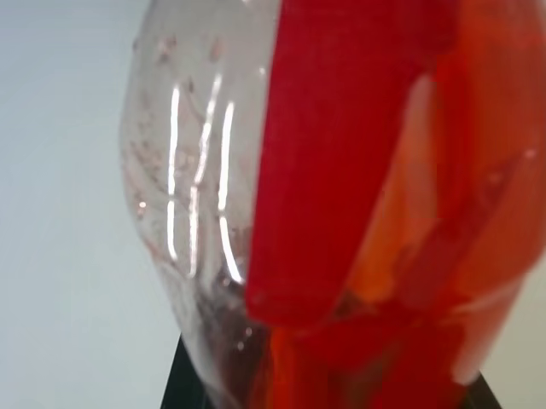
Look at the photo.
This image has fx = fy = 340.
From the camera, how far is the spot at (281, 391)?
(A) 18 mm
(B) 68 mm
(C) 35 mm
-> (B)
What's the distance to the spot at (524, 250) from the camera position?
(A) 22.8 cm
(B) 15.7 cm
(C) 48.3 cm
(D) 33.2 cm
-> (A)
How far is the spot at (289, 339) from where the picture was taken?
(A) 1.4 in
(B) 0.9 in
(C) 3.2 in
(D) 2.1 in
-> (C)
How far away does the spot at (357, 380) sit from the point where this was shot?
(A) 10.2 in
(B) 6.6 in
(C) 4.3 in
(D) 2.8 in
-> (D)
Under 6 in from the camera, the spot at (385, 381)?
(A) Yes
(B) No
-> (A)
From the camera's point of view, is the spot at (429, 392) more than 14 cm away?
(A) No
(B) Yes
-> (A)
